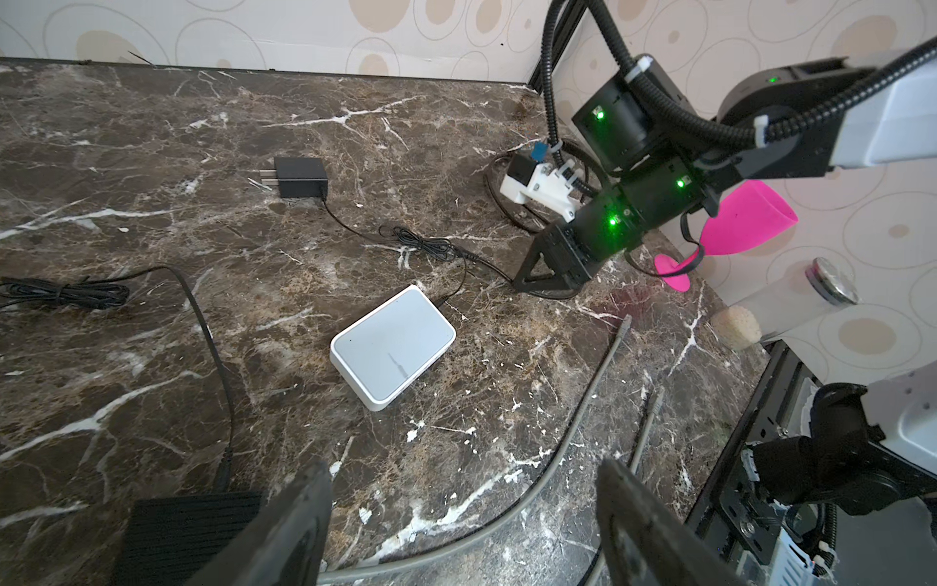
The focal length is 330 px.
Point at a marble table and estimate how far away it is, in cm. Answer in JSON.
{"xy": [152, 127], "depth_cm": 34.2}
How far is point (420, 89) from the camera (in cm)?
57.7
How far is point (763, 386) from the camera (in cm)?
50.9
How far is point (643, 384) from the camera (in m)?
0.419
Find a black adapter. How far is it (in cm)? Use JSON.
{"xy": [299, 175], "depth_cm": 34.9}
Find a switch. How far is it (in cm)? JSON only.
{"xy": [393, 345], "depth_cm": 29.8}
